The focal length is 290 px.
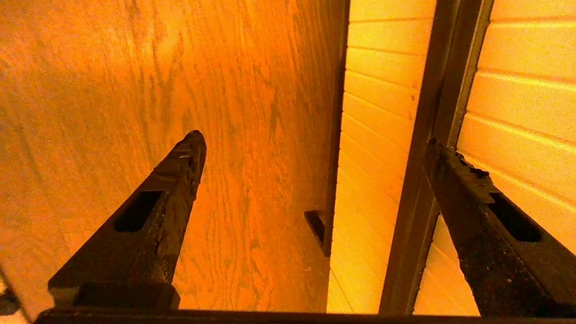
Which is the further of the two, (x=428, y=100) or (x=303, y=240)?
(x=303, y=240)

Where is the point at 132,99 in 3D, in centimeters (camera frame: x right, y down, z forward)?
(-19.2, -7.9, 35.5)

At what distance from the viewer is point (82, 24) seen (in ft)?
1.021

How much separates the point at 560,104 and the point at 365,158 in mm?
163

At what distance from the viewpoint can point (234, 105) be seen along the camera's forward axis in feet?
1.289

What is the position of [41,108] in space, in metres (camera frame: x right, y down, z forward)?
(-0.285, -0.065, 0.331)

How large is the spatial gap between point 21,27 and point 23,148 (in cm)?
13.7

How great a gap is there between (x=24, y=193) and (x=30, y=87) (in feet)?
0.449

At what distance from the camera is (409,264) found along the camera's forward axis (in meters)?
0.184

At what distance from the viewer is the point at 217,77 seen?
37.2 centimetres

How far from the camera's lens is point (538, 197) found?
0.365 feet

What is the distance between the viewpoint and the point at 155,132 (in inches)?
14.89

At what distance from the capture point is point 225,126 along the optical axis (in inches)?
15.81

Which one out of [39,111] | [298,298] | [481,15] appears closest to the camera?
[481,15]

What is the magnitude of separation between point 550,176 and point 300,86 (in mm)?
332

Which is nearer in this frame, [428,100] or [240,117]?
[428,100]

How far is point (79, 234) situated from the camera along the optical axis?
15.89 inches

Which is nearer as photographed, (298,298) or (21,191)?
(21,191)

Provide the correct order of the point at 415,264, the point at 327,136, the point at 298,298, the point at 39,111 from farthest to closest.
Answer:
the point at 298,298 > the point at 327,136 > the point at 39,111 > the point at 415,264

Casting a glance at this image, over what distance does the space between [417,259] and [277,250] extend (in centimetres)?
36.6

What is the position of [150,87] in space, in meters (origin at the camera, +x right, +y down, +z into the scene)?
(-0.170, -0.095, 0.355)

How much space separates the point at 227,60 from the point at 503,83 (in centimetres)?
31.6

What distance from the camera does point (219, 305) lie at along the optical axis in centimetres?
53.3
